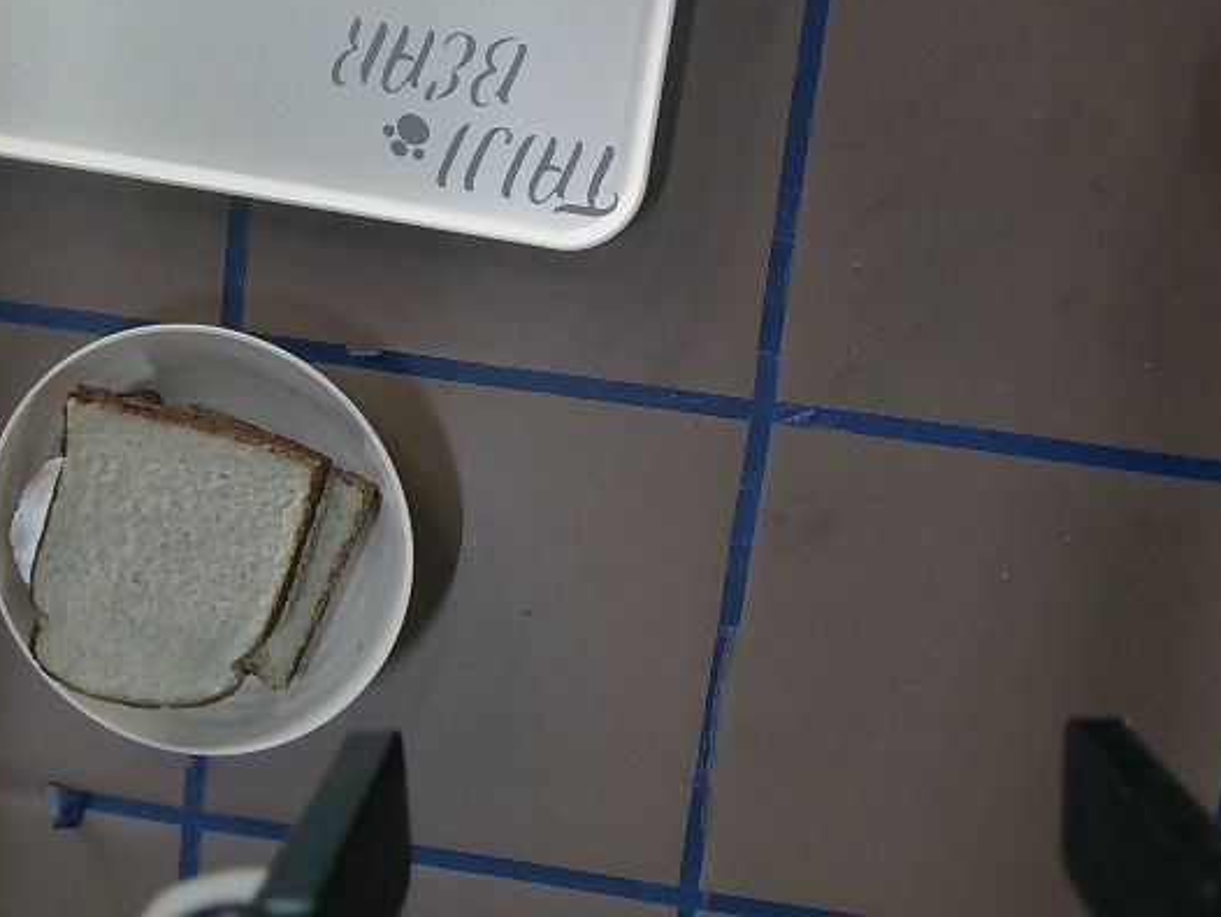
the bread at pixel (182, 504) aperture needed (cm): 11
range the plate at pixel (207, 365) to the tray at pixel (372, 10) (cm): 18
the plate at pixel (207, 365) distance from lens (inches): 19
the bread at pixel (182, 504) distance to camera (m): 0.47
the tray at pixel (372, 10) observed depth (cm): 47
